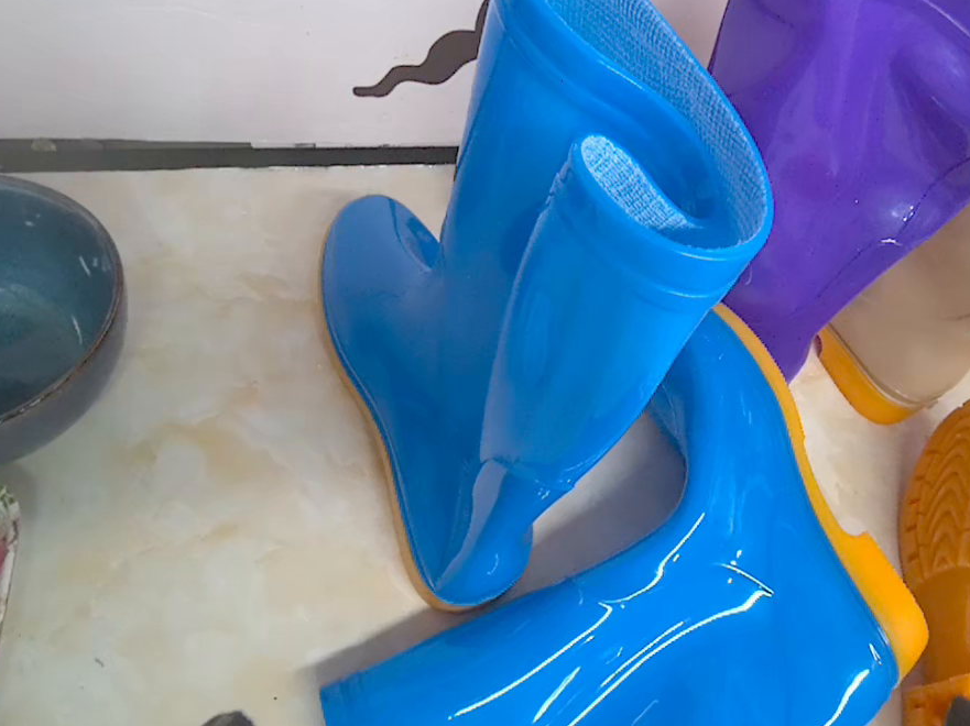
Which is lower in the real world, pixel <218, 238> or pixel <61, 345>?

It's pixel <218, 238>.

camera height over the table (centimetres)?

The camera is at 38.5 cm.

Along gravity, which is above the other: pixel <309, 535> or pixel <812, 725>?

Pixel <812, 725> is higher.

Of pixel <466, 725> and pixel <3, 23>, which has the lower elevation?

It's pixel <466, 725>.

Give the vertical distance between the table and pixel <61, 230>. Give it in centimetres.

Its height is 5.7 cm.

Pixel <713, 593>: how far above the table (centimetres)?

It's 5.2 cm up.

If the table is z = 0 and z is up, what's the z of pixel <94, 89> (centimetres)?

Its height is 1.9 cm.

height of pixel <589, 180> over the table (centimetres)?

It's 26.8 cm up.

